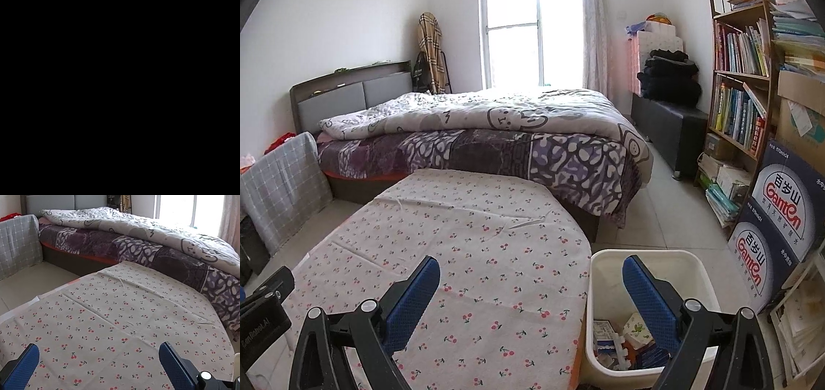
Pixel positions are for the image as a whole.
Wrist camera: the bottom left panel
depth of the checked-cloth stand located at [5, 249]
Roughly is fine. Tell me briefly.

About 39 inches.

closer one? the point at [157, 197] / the cloth located at [114, 332]
Tell me briefly.

The cloth located at [114, 332] is closer to the camera.

Is the point at [183, 348] more in the foreground than the point at [94, 292]? Reply YES or NO.

YES

How far is the point at [16, 203] from me, looking through this camera? Roughly is fine. Tell me briefly.

Around 48 inches.

Tell me whether the point at [191, 344] is closer to the camera than the point at [120, 302]. Reply YES or NO.

YES

What's the distance to the point at [60, 255] from the camera position? Roughly is fine. Tell me briefly.

The depth is 47 inches.

